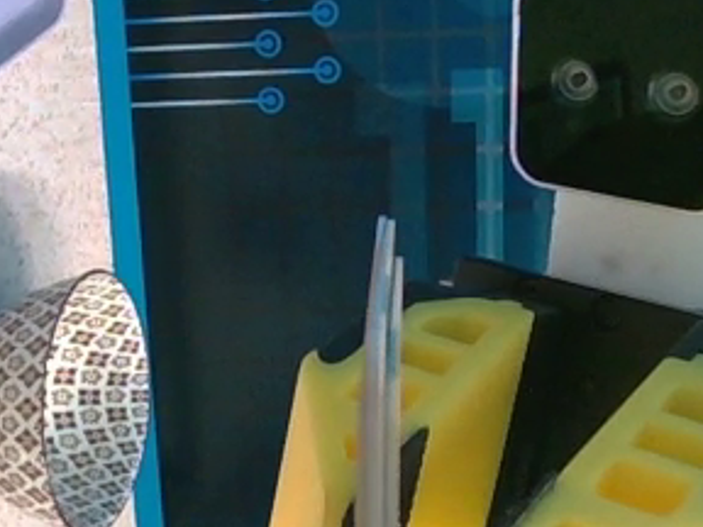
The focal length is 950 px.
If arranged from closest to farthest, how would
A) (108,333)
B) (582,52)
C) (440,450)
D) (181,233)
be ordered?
(440,450) → (582,52) → (108,333) → (181,233)

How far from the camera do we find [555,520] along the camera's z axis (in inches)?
4.56

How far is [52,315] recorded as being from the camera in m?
0.393

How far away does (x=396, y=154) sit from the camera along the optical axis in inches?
25.04

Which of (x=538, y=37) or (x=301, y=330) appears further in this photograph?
(x=301, y=330)

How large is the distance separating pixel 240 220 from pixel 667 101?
1.681ft

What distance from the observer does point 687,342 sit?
0.156 metres

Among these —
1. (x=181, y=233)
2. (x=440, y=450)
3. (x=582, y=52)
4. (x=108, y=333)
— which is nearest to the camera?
(x=440, y=450)

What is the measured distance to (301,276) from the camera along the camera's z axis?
66.1 centimetres

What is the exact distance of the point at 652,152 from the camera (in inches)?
6.65

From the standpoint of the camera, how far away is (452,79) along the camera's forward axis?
622 millimetres

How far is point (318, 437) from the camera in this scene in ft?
0.431

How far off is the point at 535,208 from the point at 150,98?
27.1 cm

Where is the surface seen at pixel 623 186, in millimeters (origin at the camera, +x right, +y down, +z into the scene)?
(50, -14, 174)

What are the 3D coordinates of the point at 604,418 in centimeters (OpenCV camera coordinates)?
(4.8, 2.9, 17.8)

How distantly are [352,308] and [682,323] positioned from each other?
1.614ft

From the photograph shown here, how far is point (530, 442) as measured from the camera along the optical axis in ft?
0.585

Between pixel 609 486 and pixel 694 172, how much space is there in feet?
0.221

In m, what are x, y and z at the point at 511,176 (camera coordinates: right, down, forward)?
(0.106, -0.057, 0.628)

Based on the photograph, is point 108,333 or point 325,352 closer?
point 325,352

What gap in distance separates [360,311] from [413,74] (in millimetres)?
164

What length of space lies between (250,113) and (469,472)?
518 millimetres
